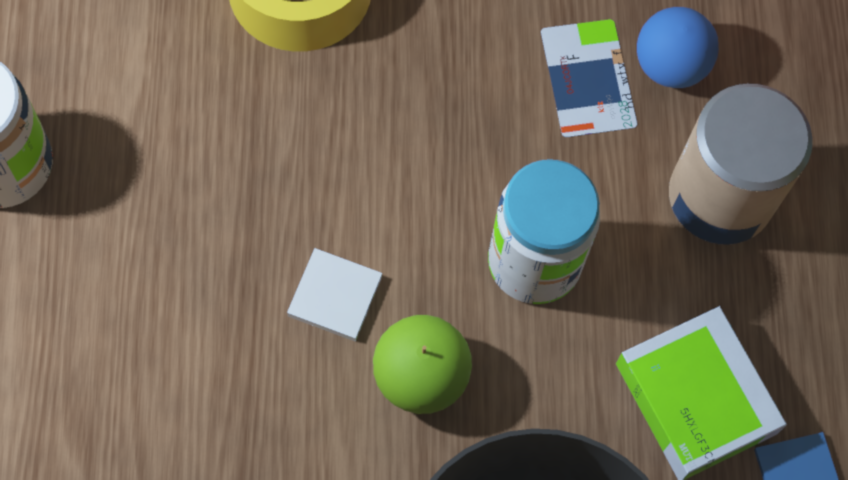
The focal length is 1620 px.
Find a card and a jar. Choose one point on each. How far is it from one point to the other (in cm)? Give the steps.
Card: at (588, 78), depth ≈ 115.4 cm
Jar: at (543, 231), depth ≈ 99.4 cm
Difference across the image ≈ 11.8 cm
Depth difference = 115.4 - 99.4 = 16.0 cm
Straight-line distance = sqrt(difference across the image^2 + depth difference^2) = sqrt(11.8^2 + 16.0^2) = 19.9 cm
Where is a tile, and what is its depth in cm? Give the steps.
Location: (334, 294)
Edge pixels: (301, 281), (368, 308)
Apparent size = sqrt((368 - 301)^2 + (308 - 281)^2) = 72 px
True size ≈ 4.9 cm
Depth = focal length * true size / apparent size = 1620 * 4.9 / 72 = 110.3 cm
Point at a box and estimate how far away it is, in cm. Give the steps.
Location: (700, 393)
Edge pixels: (667, 331), (733, 454)
Apparent size = sqrt((733 - 667)^2 + (454 - 331)^2) = 140 px
True size ≈ 9.0 cm
Depth = focal length * true size / apparent size = 1620 * 9.0 / 140 = 104.1 cm
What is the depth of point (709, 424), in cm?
104.2
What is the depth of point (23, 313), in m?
1.08
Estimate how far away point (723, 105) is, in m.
1.03
